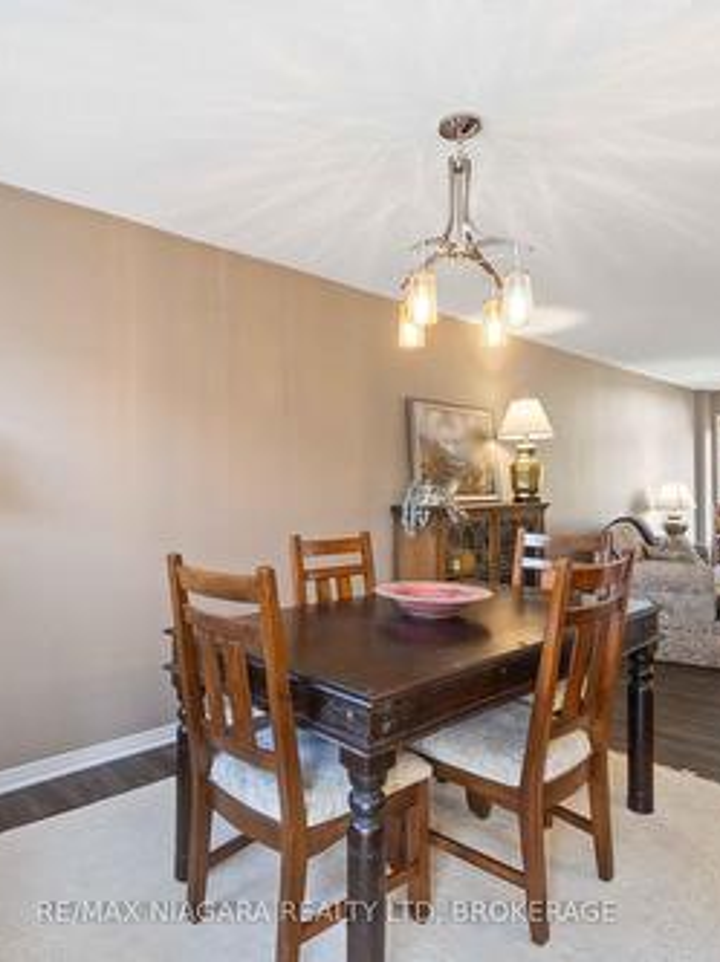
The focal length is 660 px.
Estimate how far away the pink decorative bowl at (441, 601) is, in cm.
222.1
